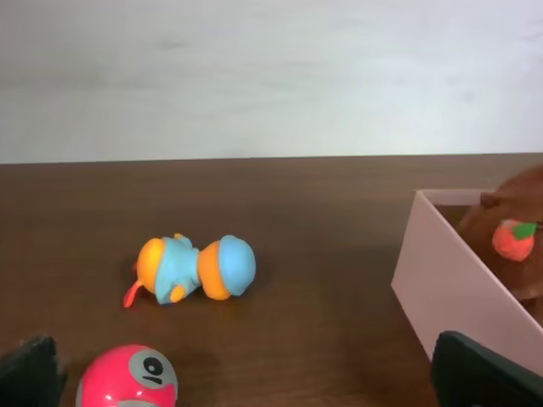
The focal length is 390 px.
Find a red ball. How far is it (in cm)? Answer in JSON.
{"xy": [126, 387], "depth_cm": 21.3}
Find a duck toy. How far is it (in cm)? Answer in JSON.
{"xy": [195, 267], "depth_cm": 34.2}
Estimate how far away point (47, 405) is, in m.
0.088
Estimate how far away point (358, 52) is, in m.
0.566
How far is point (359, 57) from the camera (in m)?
0.570
